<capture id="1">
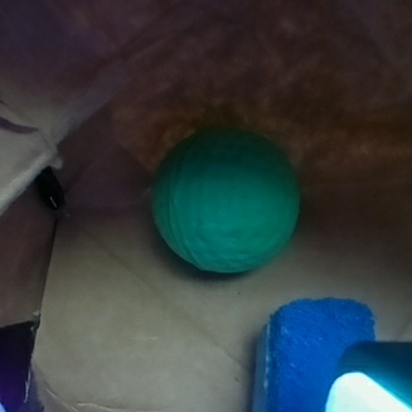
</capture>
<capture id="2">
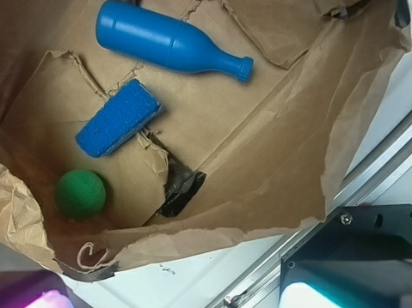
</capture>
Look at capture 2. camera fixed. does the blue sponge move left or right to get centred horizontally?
right

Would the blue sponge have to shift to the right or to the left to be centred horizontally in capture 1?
left

